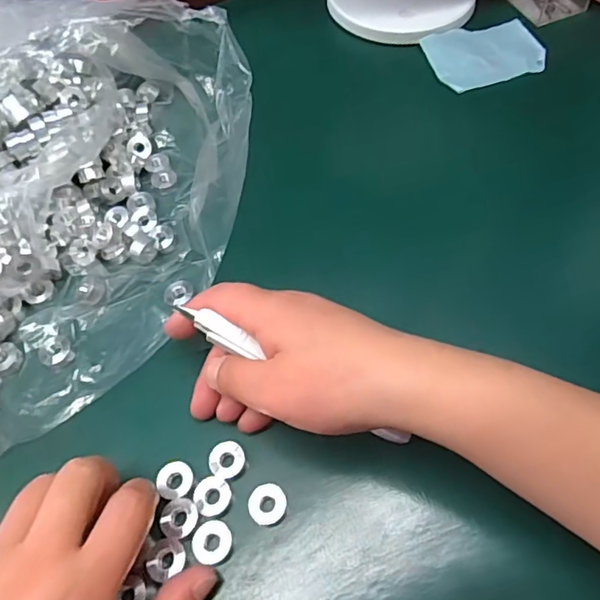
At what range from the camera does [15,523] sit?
24.7 centimetres

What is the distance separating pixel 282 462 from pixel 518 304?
46.2 centimetres

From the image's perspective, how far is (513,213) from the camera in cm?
63.4

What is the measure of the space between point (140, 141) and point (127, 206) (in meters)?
0.06

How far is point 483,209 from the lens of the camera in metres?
0.67

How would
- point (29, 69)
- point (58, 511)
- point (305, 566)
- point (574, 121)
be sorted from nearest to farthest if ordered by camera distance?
point (58, 511)
point (305, 566)
point (29, 69)
point (574, 121)

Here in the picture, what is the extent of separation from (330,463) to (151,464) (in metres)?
0.09

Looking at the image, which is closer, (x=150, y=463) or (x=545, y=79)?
(x=150, y=463)

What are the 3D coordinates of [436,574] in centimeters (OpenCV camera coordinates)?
(6.4, 12.6, 26.4)

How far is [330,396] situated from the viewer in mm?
238

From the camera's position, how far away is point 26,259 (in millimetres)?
343

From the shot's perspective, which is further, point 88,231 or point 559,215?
point 559,215

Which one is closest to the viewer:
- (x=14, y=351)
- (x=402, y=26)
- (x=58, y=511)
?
(x=58, y=511)

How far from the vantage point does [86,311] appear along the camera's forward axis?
13.73 inches

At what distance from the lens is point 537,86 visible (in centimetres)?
54.8

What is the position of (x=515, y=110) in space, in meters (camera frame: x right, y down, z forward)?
(0.242, -0.213, 0.585)

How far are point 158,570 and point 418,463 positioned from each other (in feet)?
0.43

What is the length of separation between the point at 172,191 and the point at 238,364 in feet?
0.57

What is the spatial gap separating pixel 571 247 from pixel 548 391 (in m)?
0.40

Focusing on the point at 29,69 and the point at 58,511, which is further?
the point at 29,69

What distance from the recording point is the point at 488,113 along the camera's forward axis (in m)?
0.62

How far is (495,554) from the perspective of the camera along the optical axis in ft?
0.86

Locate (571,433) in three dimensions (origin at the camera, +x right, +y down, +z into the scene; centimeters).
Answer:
(10.8, 5.2, 21.6)
